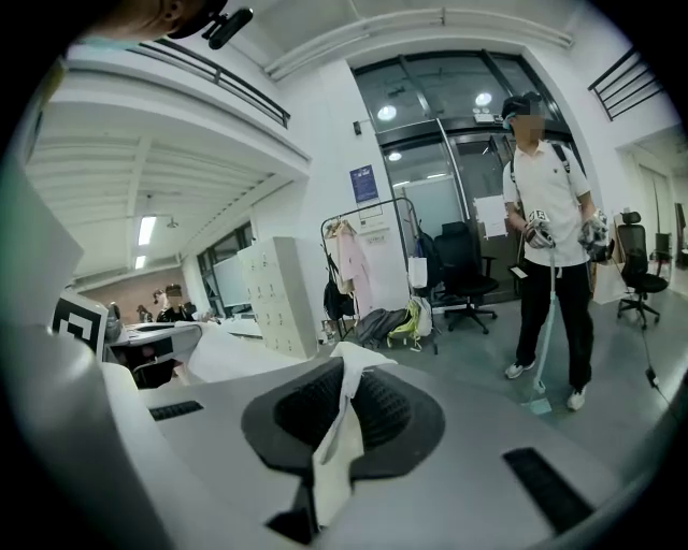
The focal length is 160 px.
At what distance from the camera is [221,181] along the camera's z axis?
1850 millimetres

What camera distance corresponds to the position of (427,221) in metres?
2.10

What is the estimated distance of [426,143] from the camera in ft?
6.04

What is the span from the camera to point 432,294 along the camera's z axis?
2.30 m

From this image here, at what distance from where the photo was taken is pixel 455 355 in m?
1.33

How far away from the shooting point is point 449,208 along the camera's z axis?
76.87 inches

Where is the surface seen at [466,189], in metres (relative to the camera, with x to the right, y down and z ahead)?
(1.563, -1.183, 1.747)

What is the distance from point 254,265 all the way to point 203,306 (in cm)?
420.3

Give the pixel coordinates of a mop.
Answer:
[553, 304]

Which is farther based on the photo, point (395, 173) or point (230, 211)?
point (230, 211)

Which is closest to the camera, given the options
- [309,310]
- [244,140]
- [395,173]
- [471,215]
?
[244,140]

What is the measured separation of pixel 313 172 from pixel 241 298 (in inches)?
134.49

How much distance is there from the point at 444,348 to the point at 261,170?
3336mm

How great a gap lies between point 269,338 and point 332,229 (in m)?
2.18

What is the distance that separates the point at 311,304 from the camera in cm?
263.9

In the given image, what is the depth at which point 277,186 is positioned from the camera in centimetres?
229.4

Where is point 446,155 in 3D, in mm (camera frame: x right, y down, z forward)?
(1374, -1731, 1770)

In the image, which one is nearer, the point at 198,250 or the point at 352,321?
the point at 352,321
